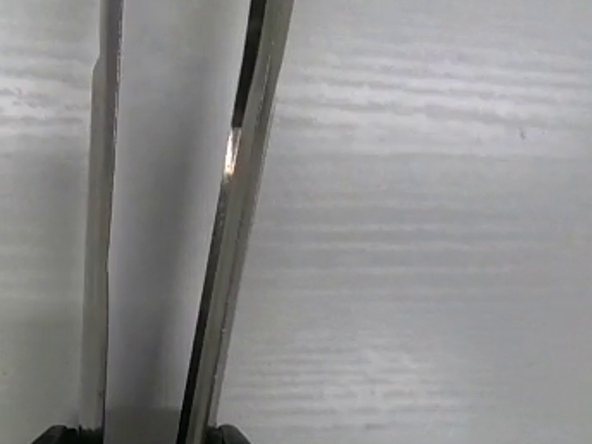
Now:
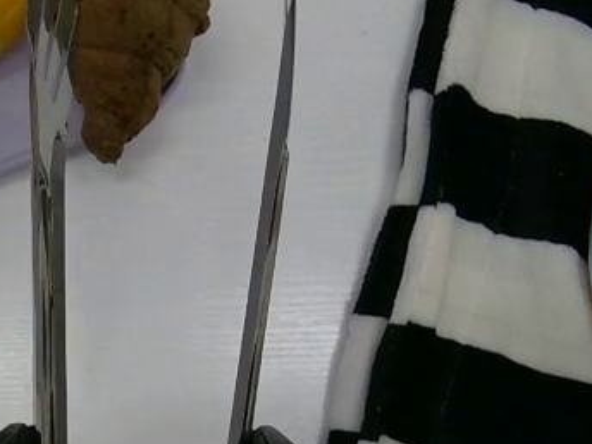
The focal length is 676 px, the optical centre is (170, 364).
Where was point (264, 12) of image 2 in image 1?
out of view
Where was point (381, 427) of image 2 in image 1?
out of view
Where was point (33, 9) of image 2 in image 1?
out of view
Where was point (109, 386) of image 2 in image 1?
[369, 4]
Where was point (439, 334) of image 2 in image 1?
out of view
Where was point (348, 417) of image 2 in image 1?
out of view
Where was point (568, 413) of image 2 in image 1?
out of view
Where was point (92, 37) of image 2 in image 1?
out of view
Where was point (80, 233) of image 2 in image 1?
out of view
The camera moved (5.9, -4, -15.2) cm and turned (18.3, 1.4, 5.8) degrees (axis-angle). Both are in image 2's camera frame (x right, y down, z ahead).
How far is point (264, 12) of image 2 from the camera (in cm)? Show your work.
Match in image 1: out of view, so can't triangulate
Depth by eye ~ 32.3 cm
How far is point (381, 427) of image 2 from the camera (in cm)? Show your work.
Match in image 1: out of view, so can't triangulate
Depth by eye ~ 29.7 cm
